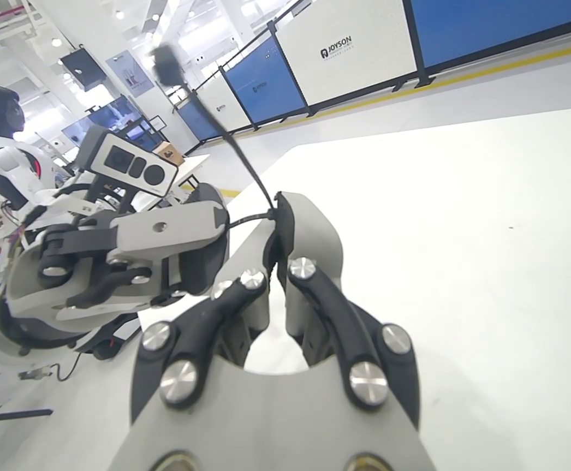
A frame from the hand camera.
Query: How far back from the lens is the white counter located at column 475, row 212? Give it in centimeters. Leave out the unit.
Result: 26.3
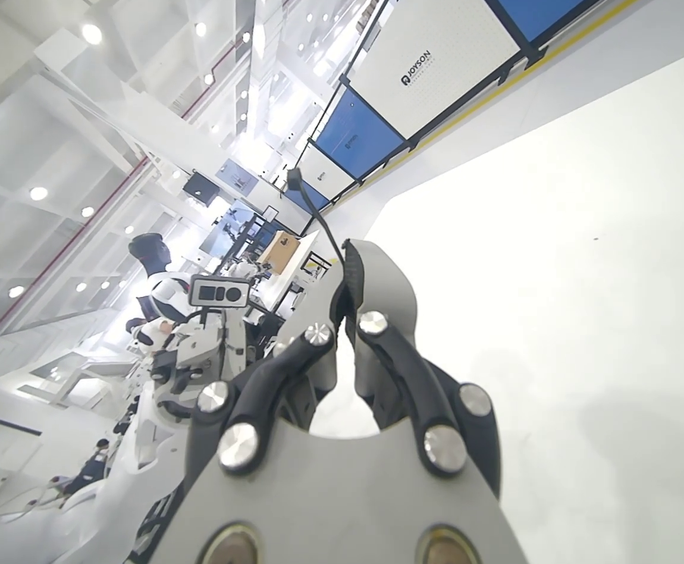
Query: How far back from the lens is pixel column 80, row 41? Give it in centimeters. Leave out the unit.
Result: 281.2
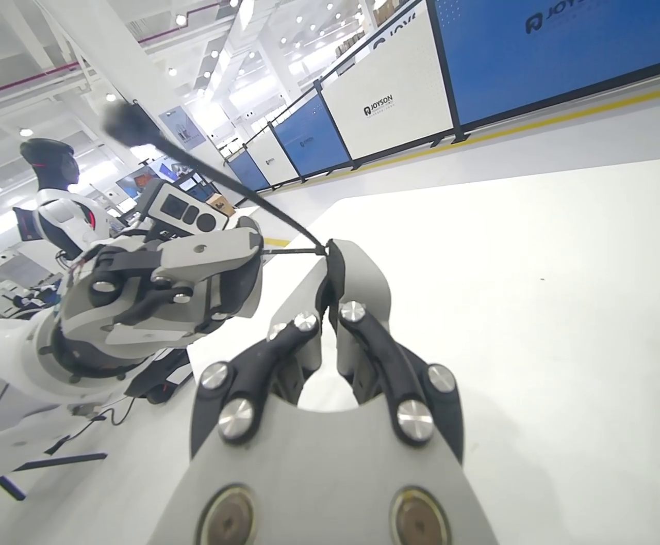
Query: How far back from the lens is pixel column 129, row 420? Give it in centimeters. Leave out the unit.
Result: 151.0
